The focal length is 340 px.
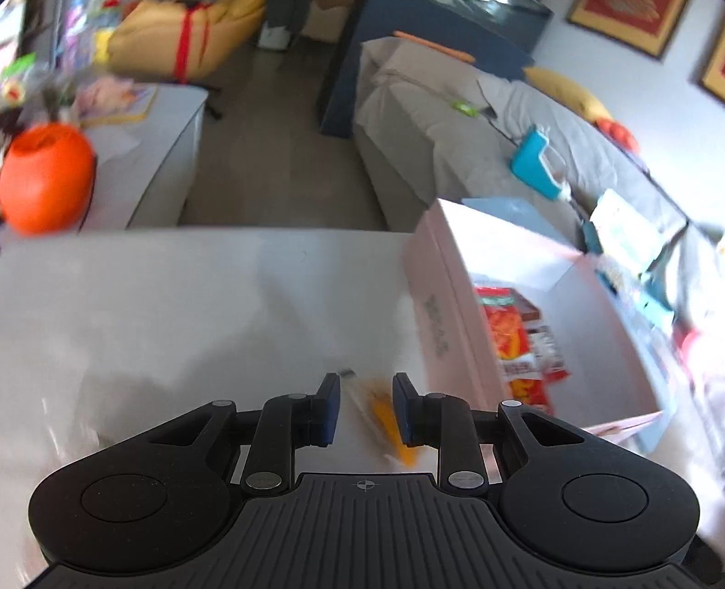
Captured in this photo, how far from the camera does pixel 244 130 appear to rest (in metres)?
1.463

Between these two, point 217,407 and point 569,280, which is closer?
point 217,407

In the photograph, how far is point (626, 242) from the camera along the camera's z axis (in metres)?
0.791

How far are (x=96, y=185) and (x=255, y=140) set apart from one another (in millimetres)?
1182

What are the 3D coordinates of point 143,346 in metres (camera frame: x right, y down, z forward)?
(-0.126, 0.030, 0.167)

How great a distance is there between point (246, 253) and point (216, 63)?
155.7cm

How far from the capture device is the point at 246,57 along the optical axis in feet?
8.006

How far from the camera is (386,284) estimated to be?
27.1 centimetres

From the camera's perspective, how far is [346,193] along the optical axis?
134.2 cm

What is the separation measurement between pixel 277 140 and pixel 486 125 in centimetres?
95.0

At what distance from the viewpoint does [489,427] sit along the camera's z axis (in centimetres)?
8.8

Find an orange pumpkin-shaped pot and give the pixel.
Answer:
(47,179)

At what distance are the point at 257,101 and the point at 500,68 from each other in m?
1.397

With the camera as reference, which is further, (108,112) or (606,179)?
(606,179)

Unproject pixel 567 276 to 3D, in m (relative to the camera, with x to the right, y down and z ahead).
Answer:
(0.226, -0.021, 0.330)

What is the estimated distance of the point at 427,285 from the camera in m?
0.245

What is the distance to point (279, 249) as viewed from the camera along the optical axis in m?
0.256
